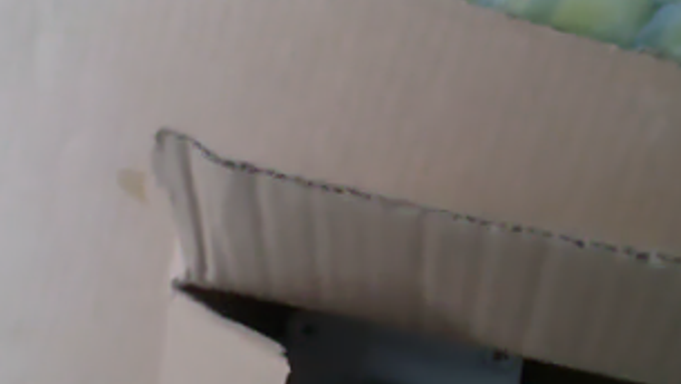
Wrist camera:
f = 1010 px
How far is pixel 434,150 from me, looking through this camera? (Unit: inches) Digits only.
14.8
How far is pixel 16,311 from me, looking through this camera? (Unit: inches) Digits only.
16.4
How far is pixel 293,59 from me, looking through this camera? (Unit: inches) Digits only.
15.2
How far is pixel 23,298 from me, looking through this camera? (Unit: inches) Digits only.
16.4
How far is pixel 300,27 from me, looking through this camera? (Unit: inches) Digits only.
15.2
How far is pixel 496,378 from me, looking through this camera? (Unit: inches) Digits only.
11.2
